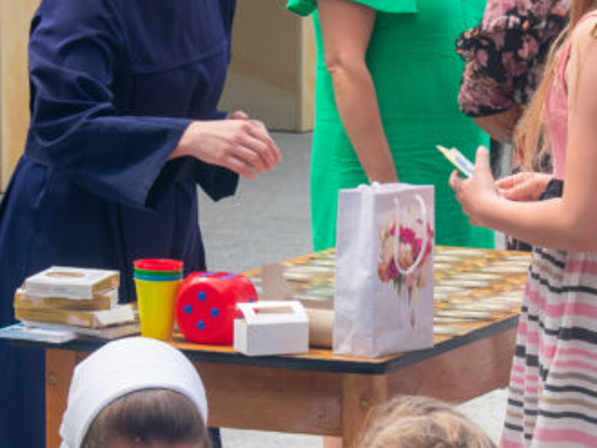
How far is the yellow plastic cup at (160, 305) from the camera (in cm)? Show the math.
Edges: (158, 258), (158, 340)
Physical size ~ 14.5 cm
Apparent size = 340 - 258 = 82 px
Focal length ~ 2270 px
Distance = focal length * physical size / apparent size = 2270 * 14.5 / 82 = 401.4 cm
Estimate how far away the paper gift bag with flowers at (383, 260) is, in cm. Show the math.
Edges: (384, 184), (382, 357)
Physical size ~ 29.7 cm
Apparent size = sqrt((384 - 382)**2 + (357 - 184)**2) = 173 px
Distance = focal length * physical size / apparent size = 2270 * 29.7 / 173 = 389.7 cm
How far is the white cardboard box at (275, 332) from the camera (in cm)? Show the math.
Edges: (233, 328), (309, 328)
Physical size ~ 13.1 cm
Apparent size = 309 - 233 = 76 px
Distance = focal length * physical size / apparent size = 2270 * 13.1 / 76 = 391.3 cm
